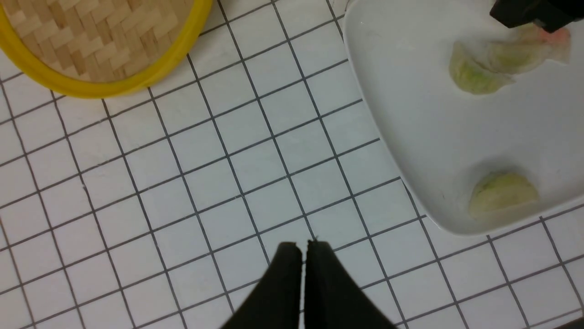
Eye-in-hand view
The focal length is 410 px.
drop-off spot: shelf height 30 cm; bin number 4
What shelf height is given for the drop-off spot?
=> The shelf height given is 30 cm.
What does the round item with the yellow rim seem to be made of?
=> Woven bamboo or similar strips
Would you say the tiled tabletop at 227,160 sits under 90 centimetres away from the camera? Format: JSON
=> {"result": true}
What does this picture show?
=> A white tray holding a few pale green and pinkish pieces sits on a white surface with a dark grid pattern, near part of a round woven item.
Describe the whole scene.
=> The camera looks down on a white surface marked with dark grid lines. A round woven item with a yellow rim is at the top left, and a white tray with pale green and pinkish pieces, perhaps food, is on the right. Dark parts, probably of a gripper, show at the bottom and the top right.
